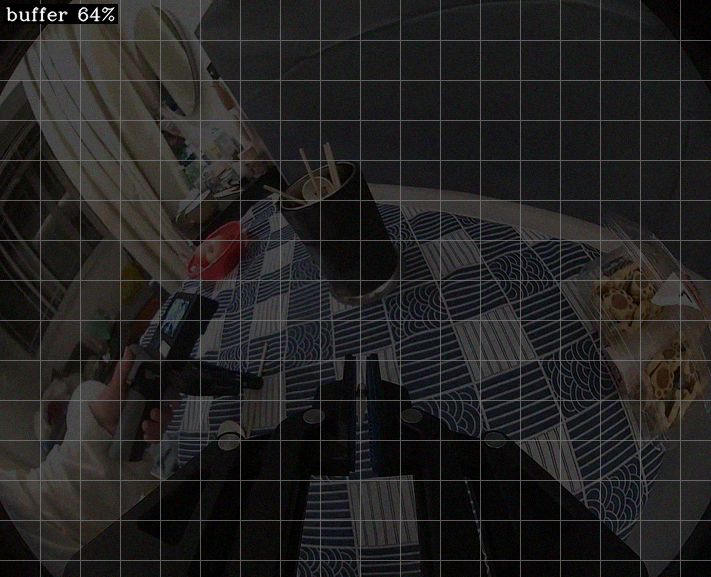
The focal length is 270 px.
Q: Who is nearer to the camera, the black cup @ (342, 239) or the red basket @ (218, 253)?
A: The black cup
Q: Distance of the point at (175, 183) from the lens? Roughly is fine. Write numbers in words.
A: One hundred four centimetres
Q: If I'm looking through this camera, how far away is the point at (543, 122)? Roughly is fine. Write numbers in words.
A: Twenty-three centimetres
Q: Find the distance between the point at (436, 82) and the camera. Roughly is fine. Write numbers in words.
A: Twenty-eight centimetres
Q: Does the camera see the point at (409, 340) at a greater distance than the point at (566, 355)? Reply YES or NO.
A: YES
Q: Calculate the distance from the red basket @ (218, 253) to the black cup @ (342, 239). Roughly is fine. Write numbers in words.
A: Thirty-seven centimetres
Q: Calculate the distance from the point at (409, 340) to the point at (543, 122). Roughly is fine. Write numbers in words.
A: Thirty-three centimetres
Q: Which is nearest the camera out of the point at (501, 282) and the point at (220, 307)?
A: The point at (501, 282)
